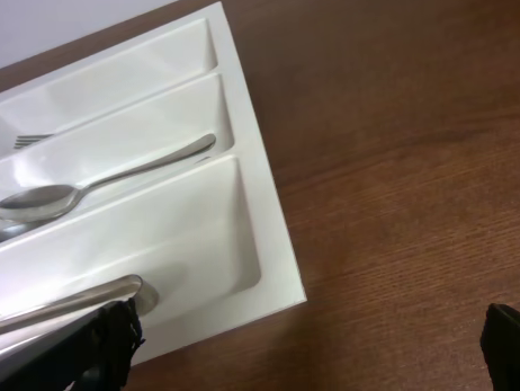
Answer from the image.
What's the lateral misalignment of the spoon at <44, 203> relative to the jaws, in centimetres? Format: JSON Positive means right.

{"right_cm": -22.3}

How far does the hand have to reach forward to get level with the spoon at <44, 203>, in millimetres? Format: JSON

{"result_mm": 201}

